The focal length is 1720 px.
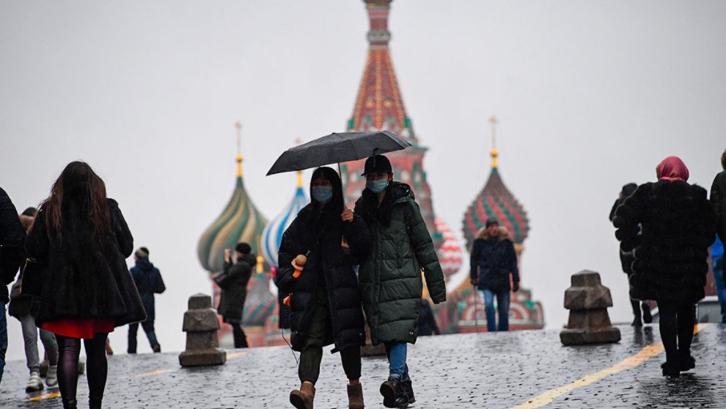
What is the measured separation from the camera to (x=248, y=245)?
75.5 feet

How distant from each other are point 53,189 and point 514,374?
4603mm

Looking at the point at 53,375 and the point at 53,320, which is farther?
the point at 53,375

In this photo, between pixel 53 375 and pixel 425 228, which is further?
pixel 53 375

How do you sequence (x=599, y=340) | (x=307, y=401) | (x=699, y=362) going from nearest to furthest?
(x=307, y=401), (x=699, y=362), (x=599, y=340)

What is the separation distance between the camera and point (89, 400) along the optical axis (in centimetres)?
1054

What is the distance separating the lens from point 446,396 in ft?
38.8

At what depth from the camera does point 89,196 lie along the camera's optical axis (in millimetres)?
10406

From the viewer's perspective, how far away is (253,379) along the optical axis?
578 inches

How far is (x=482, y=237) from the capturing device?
68.9 ft

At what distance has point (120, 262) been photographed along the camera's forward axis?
1055cm

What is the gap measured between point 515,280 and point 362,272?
10.2 m

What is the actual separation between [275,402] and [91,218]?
244 centimetres

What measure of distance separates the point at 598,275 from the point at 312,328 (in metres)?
7.45

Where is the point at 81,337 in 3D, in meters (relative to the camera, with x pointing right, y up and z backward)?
(-1.72, -0.81, -10.48)

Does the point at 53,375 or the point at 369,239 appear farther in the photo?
the point at 53,375

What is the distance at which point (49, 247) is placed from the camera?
413 inches

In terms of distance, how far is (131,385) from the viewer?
1491 centimetres

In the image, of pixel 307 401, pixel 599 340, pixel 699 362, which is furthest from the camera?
pixel 599 340

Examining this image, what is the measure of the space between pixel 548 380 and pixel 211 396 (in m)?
2.53

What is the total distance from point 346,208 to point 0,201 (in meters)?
2.27

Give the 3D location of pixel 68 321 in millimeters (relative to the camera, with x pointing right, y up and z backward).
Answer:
(-1782, -710, -10422)

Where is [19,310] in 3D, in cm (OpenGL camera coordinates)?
(-292, -90, -1465)
